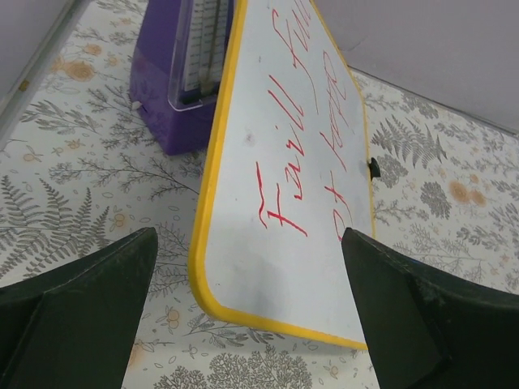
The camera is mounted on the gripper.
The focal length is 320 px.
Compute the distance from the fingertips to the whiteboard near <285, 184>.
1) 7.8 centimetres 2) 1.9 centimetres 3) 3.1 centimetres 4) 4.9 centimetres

1

